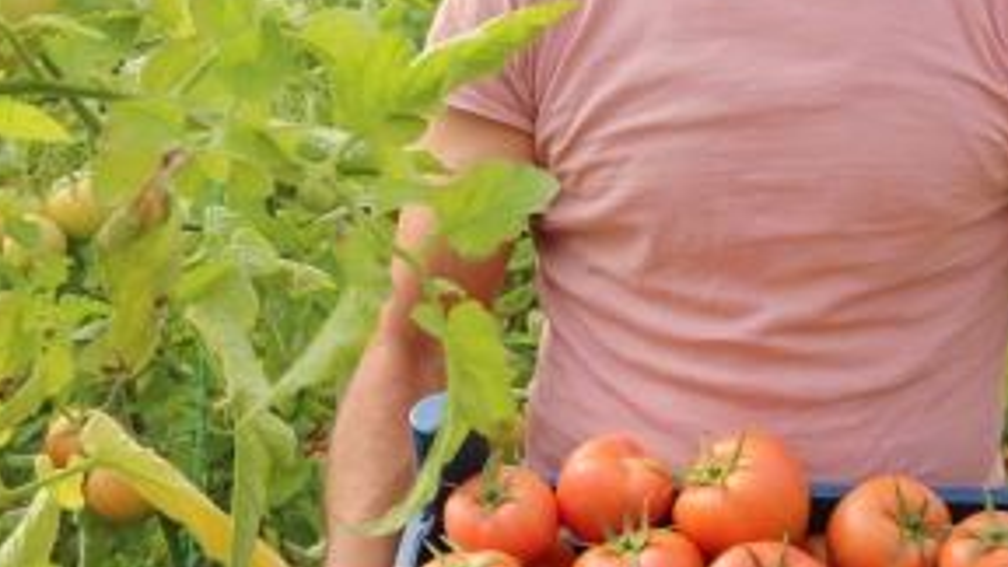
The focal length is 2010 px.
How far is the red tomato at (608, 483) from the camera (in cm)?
168.2
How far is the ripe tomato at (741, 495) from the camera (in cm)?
162.0
